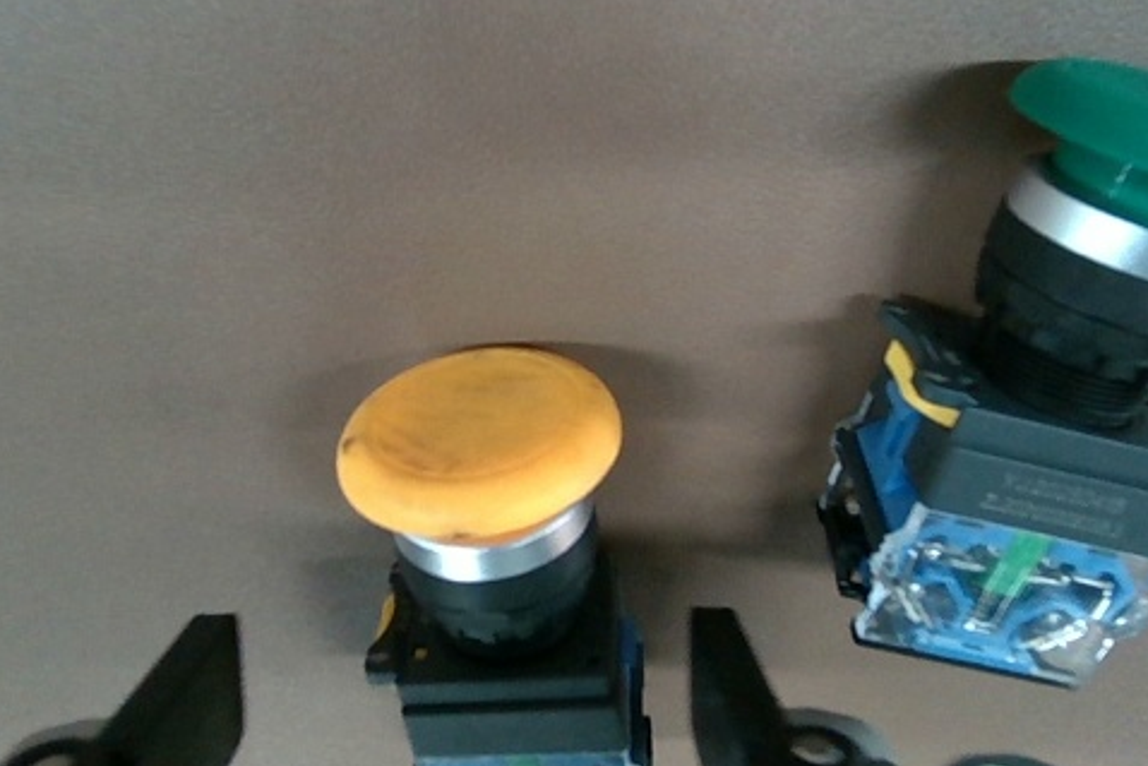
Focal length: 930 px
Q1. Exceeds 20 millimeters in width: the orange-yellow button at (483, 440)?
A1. yes

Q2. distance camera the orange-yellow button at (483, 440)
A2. 121 millimeters

